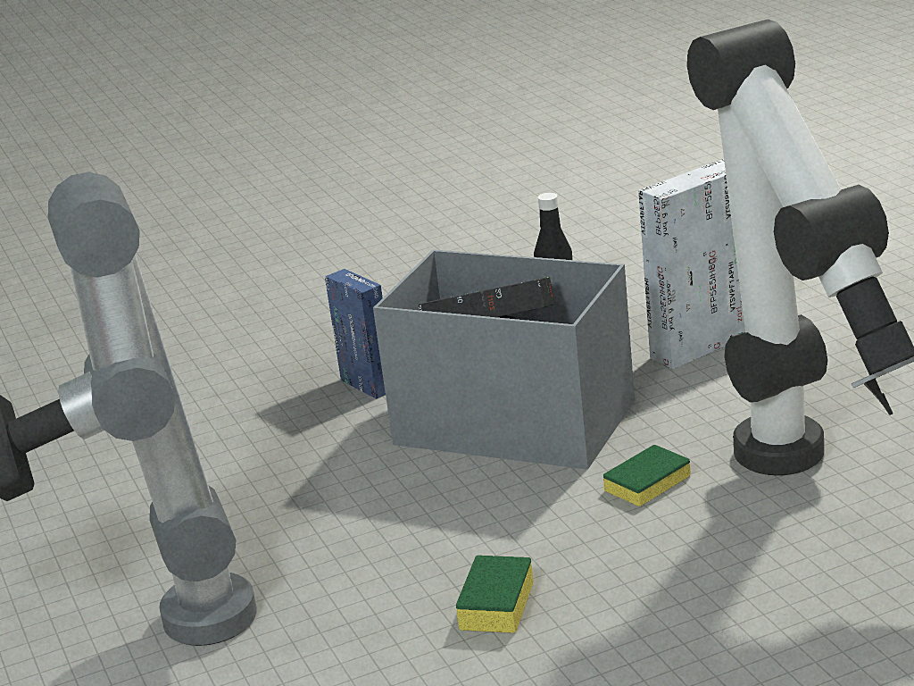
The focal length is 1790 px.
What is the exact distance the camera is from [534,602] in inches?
86.09

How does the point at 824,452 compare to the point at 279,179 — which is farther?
the point at 279,179

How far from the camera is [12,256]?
339.1cm

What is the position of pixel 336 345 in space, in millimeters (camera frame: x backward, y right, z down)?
(-2746, -185, 3)

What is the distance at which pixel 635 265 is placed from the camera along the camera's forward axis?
3.041 meters

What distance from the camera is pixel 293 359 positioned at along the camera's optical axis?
2.863 metres

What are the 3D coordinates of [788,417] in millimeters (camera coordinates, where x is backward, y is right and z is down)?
(-2373, 441, 99)

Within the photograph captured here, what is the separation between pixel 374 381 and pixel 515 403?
0.318m

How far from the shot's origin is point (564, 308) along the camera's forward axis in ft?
8.487

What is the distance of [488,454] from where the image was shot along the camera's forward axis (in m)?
2.514

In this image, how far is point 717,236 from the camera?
8.700ft

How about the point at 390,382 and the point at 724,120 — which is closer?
the point at 724,120

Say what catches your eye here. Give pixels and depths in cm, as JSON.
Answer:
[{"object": "box", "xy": [689, 266], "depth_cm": 264.0}]

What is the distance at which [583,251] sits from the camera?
10.232ft

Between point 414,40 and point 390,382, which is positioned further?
point 414,40

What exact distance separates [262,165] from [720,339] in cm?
130.6

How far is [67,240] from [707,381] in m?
1.079

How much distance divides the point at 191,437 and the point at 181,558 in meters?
0.147
